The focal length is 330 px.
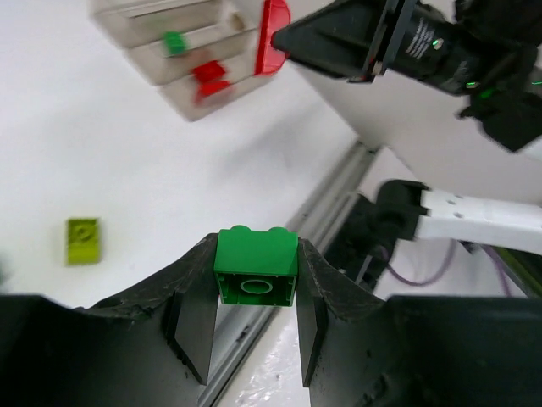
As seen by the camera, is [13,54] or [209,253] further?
[13,54]

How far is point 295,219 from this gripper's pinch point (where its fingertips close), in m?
0.41

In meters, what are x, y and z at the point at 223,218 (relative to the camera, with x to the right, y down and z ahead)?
(-0.068, 0.017, 0.481)

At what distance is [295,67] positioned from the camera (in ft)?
2.43

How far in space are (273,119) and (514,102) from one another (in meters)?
0.40

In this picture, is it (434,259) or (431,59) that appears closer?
(431,59)

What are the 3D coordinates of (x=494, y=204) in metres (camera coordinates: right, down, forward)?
(0.299, -0.003, 0.440)

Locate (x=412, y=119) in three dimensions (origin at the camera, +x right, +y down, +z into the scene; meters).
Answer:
(0.302, -0.186, 0.705)

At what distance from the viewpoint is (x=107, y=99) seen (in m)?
0.47

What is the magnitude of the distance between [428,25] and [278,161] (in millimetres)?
333

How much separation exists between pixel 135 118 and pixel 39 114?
115 millimetres

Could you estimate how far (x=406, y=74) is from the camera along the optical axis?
31.7 centimetres

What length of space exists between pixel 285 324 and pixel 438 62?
35.5cm

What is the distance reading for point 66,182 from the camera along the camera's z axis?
0.39 m

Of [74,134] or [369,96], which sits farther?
[369,96]

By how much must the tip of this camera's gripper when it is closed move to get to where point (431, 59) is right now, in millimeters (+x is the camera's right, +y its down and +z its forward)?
(152, -150, 151)

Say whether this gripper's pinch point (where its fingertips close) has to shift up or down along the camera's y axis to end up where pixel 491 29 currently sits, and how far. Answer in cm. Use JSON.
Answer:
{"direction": "up", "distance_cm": 16.4}

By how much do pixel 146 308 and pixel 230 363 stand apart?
378mm

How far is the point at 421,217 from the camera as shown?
1.480ft

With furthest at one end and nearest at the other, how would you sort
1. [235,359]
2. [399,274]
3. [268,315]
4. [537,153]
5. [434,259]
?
[434,259]
[399,274]
[268,315]
[235,359]
[537,153]

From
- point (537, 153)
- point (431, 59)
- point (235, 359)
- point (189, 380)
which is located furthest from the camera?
point (235, 359)

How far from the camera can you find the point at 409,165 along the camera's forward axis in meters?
0.77

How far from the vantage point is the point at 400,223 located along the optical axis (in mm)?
473

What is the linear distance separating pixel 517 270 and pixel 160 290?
102.3 cm

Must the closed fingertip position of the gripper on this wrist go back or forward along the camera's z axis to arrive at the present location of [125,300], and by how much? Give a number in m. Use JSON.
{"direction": "back", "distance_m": 0.074}

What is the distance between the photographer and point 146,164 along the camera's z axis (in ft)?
1.49

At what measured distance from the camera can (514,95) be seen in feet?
0.95
